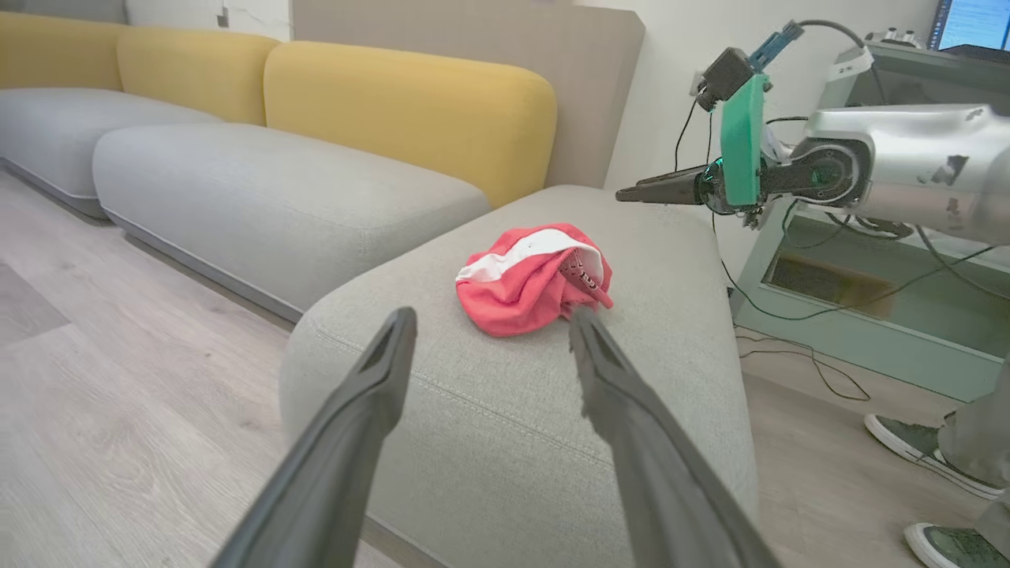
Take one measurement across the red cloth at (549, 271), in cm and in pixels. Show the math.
Actual size ≈ 17.0 cm
Edge pixels: (460, 298), (602, 256)
Apparent size = √((602 - 460)² + (298 - 256)²) = 148 px
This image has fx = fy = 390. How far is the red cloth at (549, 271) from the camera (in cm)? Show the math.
Distance from the camera = focal length × actual size / apparent size = 390 × 17.0 / 148 = 44.8 cm
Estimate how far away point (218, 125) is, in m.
1.246
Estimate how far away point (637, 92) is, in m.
1.401
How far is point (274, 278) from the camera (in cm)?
84.6
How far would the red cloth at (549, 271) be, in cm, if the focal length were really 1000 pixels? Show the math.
Distance from the camera = focal length × actual size / apparent size = 1000 × 17.0 / 148 = 114.9 cm
